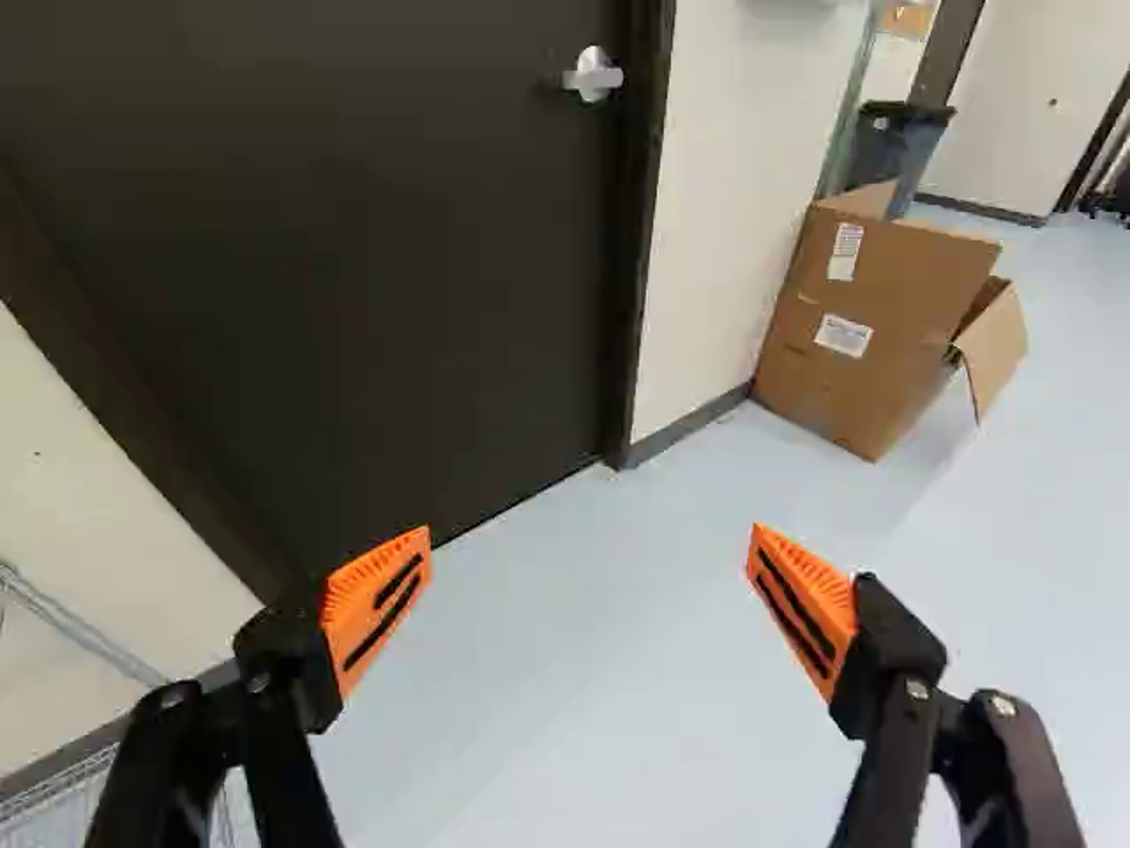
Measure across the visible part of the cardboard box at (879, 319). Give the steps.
Physical span ≈ 74.2 cm
Endpoints: (790, 275), (1003, 381)
Span in pixels = √((1003 - 790)² + (381 - 275)²) = 238 px
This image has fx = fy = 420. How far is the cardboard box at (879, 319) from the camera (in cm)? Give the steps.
Depth = focal length · physical span / span in pixels = 420 · 74.2 / 238 = 130.9 cm
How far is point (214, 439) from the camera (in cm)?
69.4
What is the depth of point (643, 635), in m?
1.006
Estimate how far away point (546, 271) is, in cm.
95.9
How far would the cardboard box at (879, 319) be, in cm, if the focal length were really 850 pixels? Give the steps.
Depth = focal length · physical span / span in pixels = 850 · 74.2 / 238 = 265.0 cm
